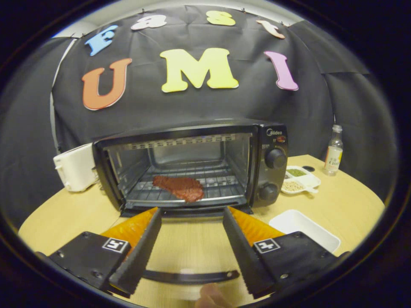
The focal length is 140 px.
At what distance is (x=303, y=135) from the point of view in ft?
2.133

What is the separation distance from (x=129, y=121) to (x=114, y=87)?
0.226 metres

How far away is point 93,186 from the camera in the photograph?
14.51 inches

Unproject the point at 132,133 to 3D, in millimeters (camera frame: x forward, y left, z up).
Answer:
(203, 120, 39)

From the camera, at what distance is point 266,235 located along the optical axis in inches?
3.19

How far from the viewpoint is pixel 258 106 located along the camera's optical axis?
0.582 m

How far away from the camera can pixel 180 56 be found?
0.489 meters

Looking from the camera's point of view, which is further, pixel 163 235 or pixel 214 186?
pixel 214 186

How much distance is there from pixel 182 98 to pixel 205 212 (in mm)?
510

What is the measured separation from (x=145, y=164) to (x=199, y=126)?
25.8 cm

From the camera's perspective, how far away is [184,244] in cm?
18.1

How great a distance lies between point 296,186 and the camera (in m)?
0.300

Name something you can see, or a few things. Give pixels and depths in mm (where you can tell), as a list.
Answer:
- black cloth wall (191, 107): 554 mm
- small white divided dish (302, 179): 317 mm
- empty white rectangular tray (304, 228)
- white toaster (74, 167)
- wooden counter (344, 205)
- small clear bottle (333, 150)

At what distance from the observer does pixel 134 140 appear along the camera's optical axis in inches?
7.44

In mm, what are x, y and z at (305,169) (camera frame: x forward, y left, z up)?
(361, -332, -56)

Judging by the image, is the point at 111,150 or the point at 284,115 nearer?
the point at 111,150

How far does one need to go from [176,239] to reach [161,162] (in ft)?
0.935

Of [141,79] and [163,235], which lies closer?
[163,235]
